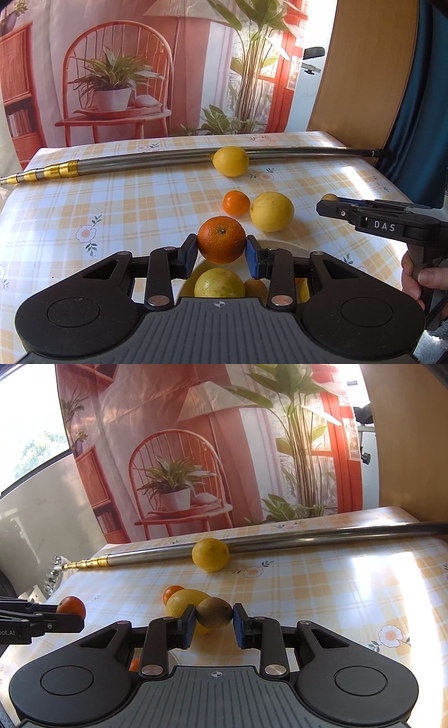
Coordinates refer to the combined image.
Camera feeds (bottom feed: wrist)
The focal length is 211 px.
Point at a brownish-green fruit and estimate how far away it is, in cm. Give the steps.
Location: (214, 612)
Edges: (212, 596), (216, 628)
Span in pixels = sqrt((216 - 212)^2 + (628 - 596)^2) = 32 px
Actual span: about 2.1 cm
Distance = focal length * actual span / span in pixels = 211 * 2.1 / 32 = 13.8 cm
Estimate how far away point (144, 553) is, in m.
0.433
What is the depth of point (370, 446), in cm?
61.4
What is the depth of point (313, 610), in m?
0.221
